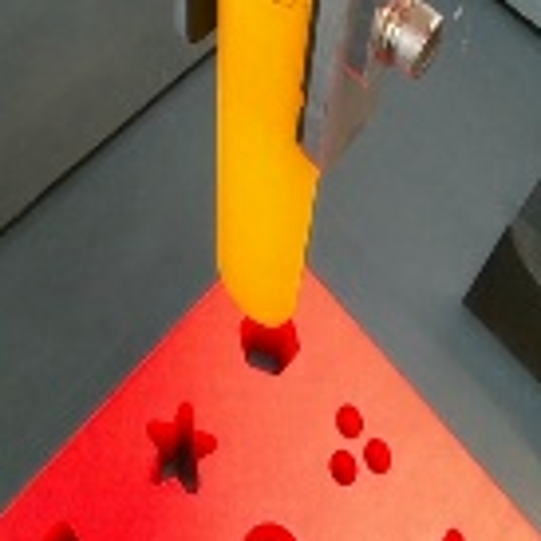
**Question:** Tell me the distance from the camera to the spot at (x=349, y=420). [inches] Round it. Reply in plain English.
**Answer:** The camera is separated from the spot at (x=349, y=420) by 14 inches.

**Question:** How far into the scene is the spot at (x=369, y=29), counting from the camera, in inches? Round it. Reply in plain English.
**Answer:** As far as I can tell, the spot at (x=369, y=29) is 4 inches from the camera.

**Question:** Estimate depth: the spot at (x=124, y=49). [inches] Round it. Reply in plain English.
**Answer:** From the viewpoint of this photo, the spot at (x=124, y=49) is 18 inches away.

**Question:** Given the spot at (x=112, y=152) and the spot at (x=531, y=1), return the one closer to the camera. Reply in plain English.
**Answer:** Of the spot at (x=112, y=152) and the spot at (x=531, y=1), the one in front from the camera's view is the spot at (x=112, y=152).

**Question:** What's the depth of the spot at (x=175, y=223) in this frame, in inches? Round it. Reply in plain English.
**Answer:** The spot at (x=175, y=223) has a depth from the camera of 17 inches.

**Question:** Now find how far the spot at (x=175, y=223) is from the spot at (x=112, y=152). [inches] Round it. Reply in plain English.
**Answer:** The spot at (x=175, y=223) lies at a distance from the spot at (x=112, y=152) of about 3 inches.

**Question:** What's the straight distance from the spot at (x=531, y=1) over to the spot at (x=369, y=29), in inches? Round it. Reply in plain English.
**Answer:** The distance from the spot at (x=531, y=1) to the spot at (x=369, y=29) is 20 inches.

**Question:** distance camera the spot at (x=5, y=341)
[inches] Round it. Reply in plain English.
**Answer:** The camera sees the spot at (x=5, y=341) at a depth of 15 inches.

